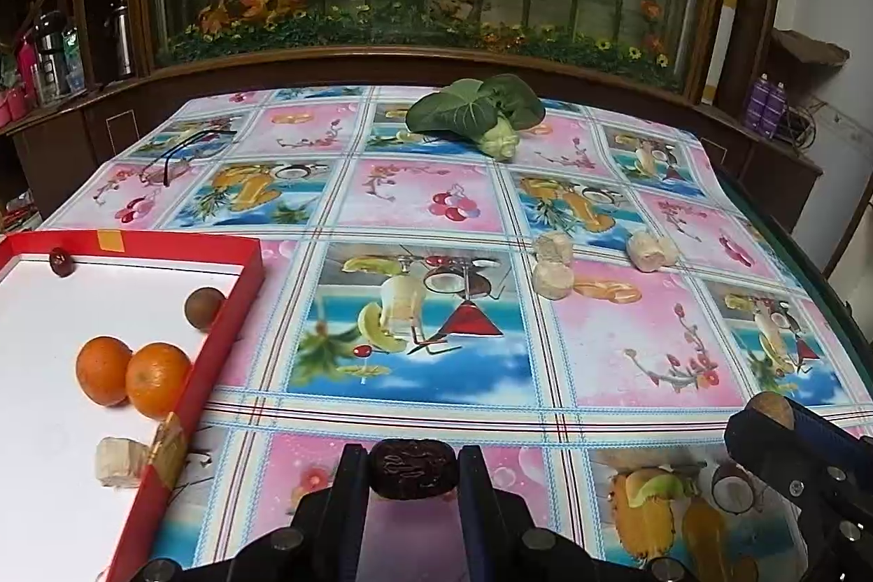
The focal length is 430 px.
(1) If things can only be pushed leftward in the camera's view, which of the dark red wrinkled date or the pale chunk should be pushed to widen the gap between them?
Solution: The pale chunk.
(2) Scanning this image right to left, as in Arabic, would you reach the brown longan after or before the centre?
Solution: After.
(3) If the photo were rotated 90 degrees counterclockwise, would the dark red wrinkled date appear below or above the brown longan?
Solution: Above.
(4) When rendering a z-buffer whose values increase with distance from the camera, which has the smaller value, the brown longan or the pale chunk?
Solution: The pale chunk.
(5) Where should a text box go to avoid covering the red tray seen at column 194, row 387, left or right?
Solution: Right.
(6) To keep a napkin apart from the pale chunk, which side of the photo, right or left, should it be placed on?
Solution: Right.
